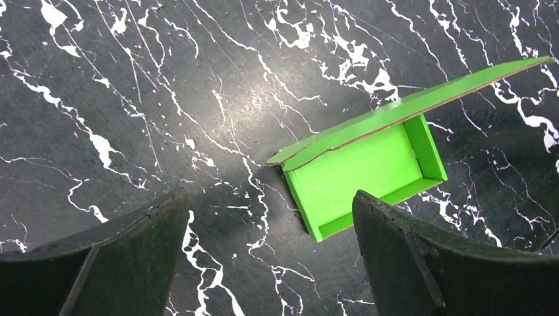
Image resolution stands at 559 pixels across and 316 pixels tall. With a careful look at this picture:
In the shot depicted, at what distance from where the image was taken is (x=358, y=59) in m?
0.260

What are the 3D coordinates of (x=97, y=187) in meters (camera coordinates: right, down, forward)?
(-0.140, 0.022, 0.224)

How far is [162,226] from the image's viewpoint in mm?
112

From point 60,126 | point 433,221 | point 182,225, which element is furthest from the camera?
point 433,221

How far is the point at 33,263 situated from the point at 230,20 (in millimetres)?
234

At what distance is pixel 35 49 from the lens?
21.7cm

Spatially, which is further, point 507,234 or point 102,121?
point 507,234

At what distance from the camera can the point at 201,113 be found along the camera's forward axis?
237 millimetres

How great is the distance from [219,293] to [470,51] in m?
0.329

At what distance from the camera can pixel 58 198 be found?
219 millimetres

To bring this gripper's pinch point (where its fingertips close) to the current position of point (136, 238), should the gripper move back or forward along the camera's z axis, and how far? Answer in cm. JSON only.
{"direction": "back", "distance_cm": 5.8}

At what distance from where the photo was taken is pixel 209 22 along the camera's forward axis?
0.782 ft

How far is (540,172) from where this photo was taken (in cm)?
29.2

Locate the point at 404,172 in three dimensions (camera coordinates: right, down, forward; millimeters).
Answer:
(121, 11, 264)

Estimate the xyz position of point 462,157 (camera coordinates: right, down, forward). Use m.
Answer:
(0.185, -0.004, 0.277)

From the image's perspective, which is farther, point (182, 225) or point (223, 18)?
point (223, 18)

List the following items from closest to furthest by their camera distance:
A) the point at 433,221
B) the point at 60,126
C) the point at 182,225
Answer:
the point at 182,225 → the point at 60,126 → the point at 433,221

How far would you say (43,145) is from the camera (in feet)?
0.714

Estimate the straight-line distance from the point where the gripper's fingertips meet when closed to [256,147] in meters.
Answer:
0.100

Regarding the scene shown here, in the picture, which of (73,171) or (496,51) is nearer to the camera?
(73,171)

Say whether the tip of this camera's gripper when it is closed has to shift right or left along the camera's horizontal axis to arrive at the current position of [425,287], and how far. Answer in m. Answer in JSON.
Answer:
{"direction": "right", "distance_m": 0.044}

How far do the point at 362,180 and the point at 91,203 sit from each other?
22.8 cm

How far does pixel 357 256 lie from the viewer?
0.259 meters

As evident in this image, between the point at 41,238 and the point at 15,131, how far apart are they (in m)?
0.085

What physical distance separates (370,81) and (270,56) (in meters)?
0.094

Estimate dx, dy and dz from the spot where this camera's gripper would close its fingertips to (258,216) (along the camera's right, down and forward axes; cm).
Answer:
(-1.1, 3.0, 9.5)

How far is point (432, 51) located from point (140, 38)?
265 mm
